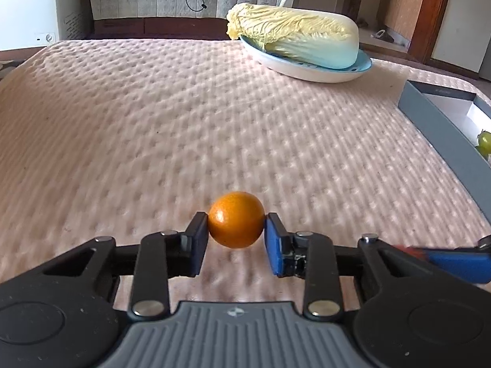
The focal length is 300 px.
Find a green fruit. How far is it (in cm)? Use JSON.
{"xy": [486, 140], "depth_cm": 28.9}
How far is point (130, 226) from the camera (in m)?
0.180
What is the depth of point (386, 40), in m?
2.712
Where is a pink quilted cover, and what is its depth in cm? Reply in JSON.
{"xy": [119, 139], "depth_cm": 24.8}
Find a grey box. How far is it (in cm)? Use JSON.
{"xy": [464, 160], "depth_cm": 24.4}
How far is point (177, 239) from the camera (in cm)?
10.9
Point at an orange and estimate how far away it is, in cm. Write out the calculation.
Pixel: (236, 216)
Edges: (236, 191), (236, 248)
Size in the image = 248 − 191 = 57 px
Actual size ≈ 2.8 cm
Depth = focal length × actual size ÷ size in the image = 300 × 2.8 ÷ 57 = 14.7 cm
